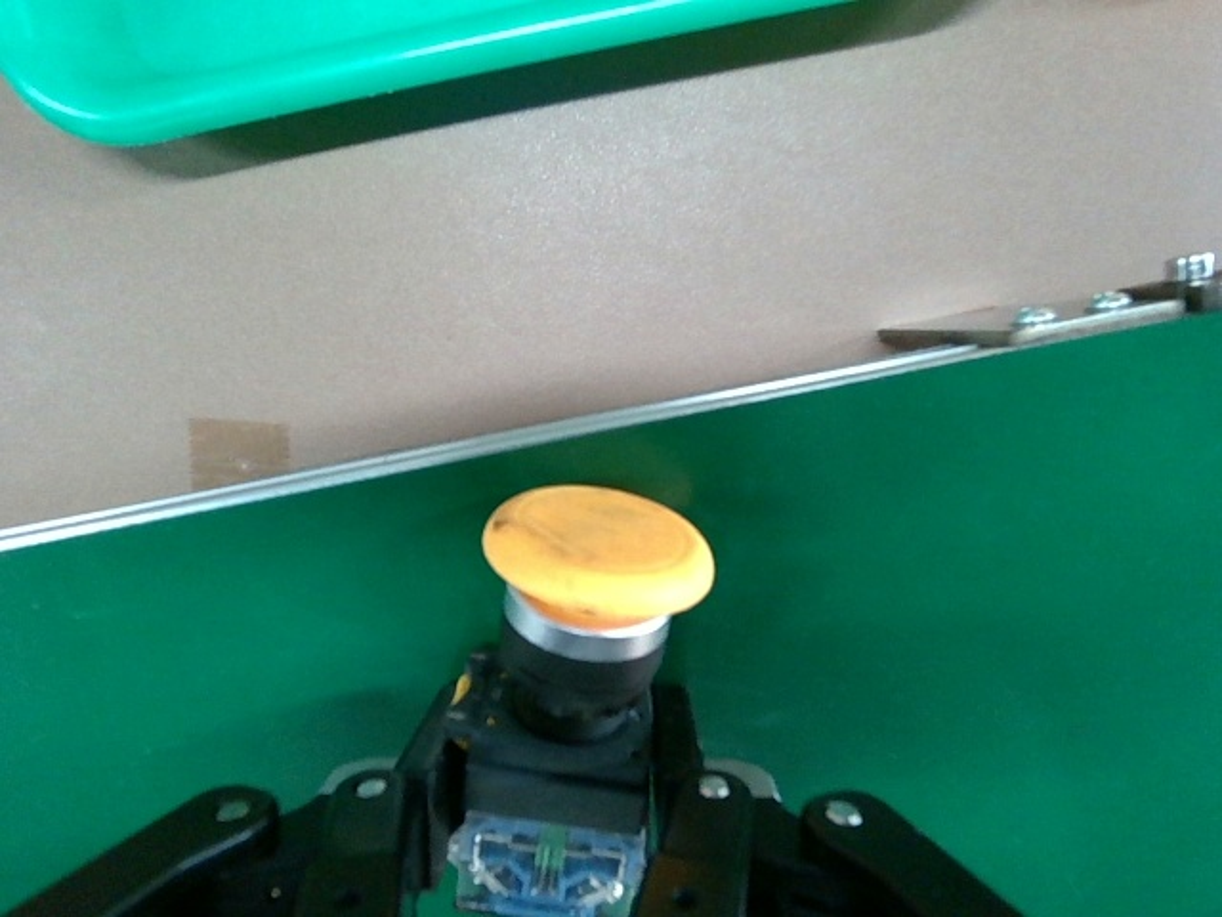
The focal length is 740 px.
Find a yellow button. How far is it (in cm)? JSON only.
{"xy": [600, 558], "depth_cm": 12.3}
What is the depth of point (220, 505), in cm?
14.5
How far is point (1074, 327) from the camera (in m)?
0.138
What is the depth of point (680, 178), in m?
0.198
